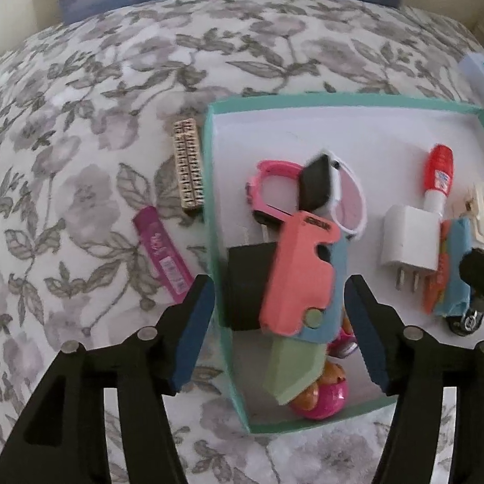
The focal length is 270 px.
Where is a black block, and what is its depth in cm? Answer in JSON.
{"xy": [245, 288], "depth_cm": 15.3}
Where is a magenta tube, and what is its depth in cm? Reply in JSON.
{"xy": [164, 256], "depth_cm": 17.5}
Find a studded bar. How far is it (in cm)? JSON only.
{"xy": [187, 167], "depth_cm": 19.5}
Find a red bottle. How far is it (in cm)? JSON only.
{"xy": [440, 175], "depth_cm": 20.0}
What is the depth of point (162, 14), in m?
0.29
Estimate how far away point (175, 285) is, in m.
0.17
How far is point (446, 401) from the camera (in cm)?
15.4
